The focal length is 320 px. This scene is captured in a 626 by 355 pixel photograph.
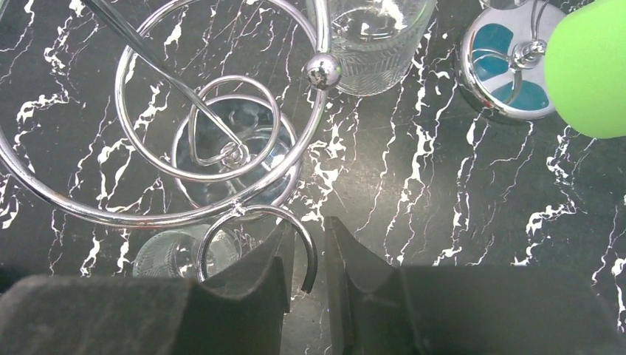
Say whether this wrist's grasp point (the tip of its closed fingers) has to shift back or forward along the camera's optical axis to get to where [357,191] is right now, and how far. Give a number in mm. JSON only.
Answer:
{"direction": "forward", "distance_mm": 219}

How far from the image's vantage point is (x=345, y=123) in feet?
1.23

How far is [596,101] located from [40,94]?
1.704ft

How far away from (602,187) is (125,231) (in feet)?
1.82

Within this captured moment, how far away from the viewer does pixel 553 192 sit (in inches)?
14.59

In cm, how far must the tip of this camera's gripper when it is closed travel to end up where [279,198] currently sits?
21.6

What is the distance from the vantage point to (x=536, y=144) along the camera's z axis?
0.37 m

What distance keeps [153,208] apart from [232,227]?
95mm

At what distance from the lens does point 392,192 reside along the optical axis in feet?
1.21

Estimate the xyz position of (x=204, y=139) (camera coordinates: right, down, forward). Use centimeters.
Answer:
(-12.4, -4.7, 36.1)

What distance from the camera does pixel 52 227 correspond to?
363 millimetres

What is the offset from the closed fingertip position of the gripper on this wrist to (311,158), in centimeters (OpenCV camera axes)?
(0.5, -4.3, 22.1)

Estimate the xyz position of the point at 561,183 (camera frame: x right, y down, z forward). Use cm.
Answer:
(29.1, 0.3, 37.1)

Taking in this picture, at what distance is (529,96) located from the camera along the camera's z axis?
14.13 inches

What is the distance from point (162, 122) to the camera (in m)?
0.37

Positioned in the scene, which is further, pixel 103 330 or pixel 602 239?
pixel 602 239

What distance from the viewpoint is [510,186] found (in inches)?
14.59

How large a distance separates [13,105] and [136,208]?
19.1 cm

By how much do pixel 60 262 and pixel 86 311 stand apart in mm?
431

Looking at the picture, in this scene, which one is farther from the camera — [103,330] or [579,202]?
[579,202]

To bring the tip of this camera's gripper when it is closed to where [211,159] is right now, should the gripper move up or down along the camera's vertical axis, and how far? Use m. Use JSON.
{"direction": "up", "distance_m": 0.042}

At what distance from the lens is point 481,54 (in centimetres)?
36.3

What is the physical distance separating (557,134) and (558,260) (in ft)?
0.48

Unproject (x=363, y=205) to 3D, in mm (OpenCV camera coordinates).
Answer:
(57, 28, 368)

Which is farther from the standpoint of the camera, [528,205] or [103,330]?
[528,205]
